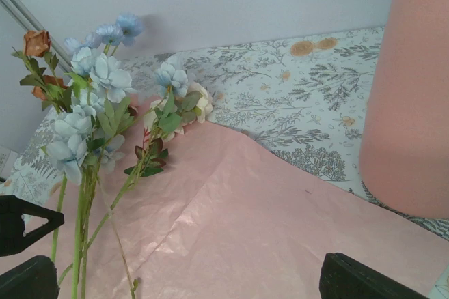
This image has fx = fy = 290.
> Which direction, as seen by the camera, would carry the salmon-pink vase @ x=417, y=156 toward the leaf @ x=191, y=99 rather than away from it: right or left?
1: left
2: right
1
> Sweeping your eyes left to right across the picture, which one do you see second, the leaf @ x=191, y=99 or the salmon-pink vase @ x=417, y=156?
1: the salmon-pink vase
2: the leaf
1
> If the salmon-pink vase @ x=417, y=156 were moved to exactly where the leaf @ x=191, y=99 is, would it look bigger in the photo?
1: no
2: yes
1
